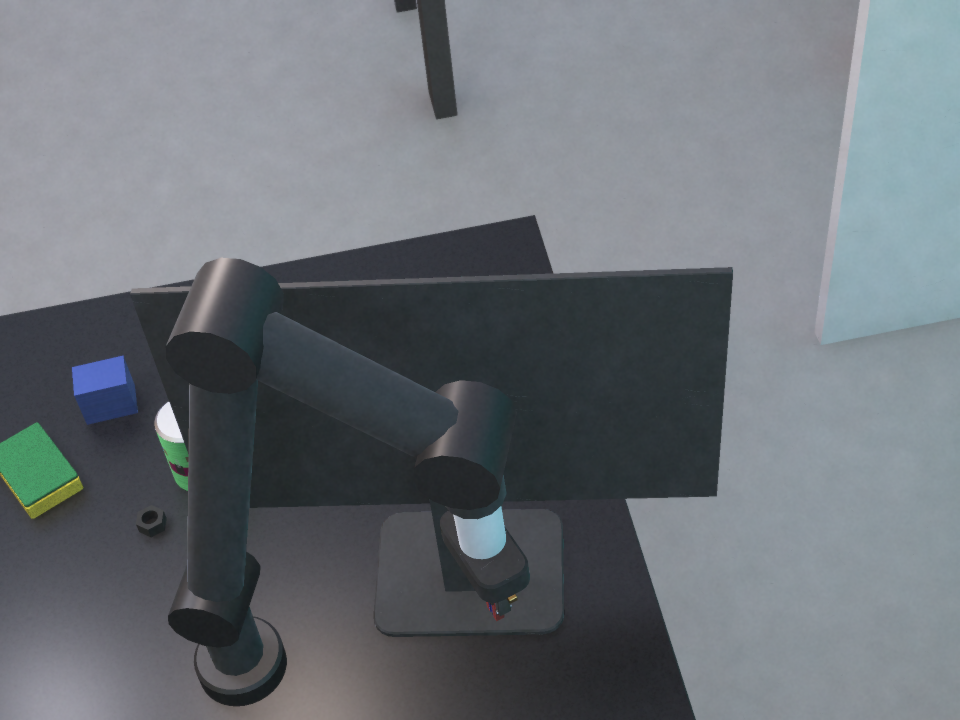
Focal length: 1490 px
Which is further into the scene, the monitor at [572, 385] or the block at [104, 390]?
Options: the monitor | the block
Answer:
the block
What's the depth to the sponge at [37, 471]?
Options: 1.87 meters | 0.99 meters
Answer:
1.87 meters
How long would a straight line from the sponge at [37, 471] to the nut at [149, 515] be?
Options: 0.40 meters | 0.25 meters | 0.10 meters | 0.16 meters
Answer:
0.16 meters
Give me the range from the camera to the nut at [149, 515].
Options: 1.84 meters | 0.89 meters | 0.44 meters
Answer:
1.84 meters
